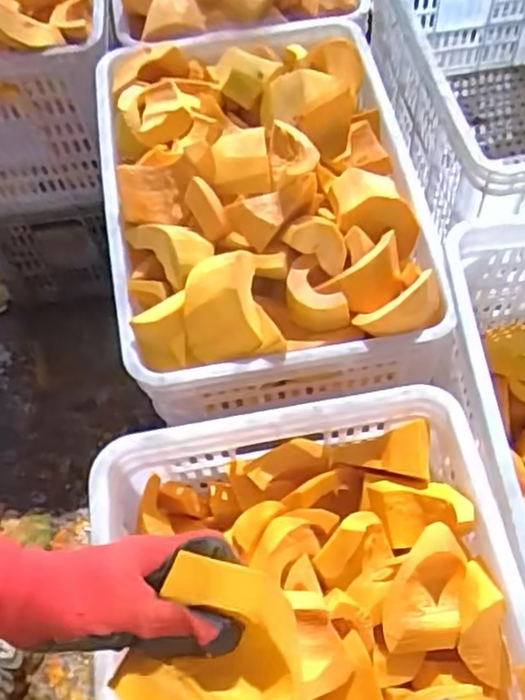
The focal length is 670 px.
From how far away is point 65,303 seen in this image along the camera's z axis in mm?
1378

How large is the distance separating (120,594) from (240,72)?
67.5cm

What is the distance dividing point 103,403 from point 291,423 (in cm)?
70.9

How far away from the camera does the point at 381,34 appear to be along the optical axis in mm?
1019

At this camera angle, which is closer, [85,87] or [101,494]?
[101,494]

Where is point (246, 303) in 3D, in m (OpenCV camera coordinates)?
(-0.014, -0.044, 0.672)

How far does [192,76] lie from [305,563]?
64.3cm

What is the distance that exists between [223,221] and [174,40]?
33.1cm

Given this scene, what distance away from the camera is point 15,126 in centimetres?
106.8

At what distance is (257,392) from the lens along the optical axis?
73.4 cm

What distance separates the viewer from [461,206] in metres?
0.83

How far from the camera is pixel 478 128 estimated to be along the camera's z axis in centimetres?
111.1

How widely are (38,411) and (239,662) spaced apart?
97.4 cm

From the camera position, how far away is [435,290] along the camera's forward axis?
0.67 m

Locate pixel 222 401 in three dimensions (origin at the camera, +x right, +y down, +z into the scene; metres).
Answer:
(-0.042, 0.058, 0.743)

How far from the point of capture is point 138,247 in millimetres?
771

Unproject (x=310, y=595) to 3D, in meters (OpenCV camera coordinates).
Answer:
(0.040, 0.209, 0.554)

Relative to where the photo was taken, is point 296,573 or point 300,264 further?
point 300,264

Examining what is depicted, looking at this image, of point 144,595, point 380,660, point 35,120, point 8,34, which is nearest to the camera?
point 144,595

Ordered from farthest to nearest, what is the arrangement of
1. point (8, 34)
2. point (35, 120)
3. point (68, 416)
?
point (68, 416) > point (35, 120) > point (8, 34)

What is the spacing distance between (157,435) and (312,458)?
0.16m

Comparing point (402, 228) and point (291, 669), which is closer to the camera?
point (291, 669)

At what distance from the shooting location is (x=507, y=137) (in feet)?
3.67
